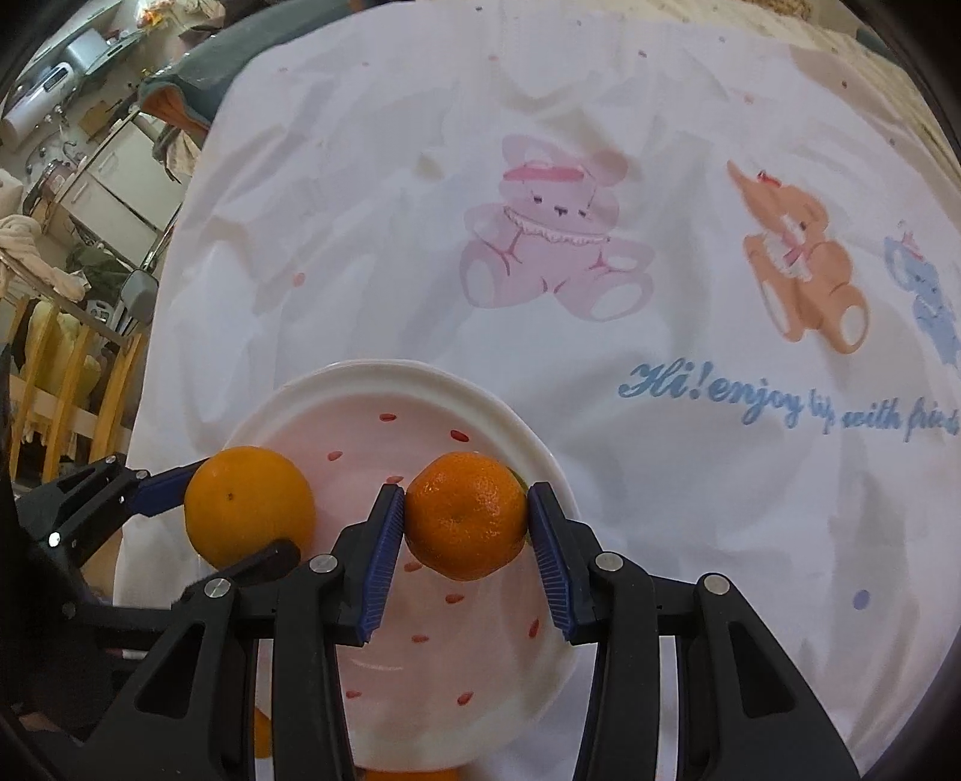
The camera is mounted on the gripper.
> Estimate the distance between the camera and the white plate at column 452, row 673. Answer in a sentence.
I'd estimate 135 millimeters.
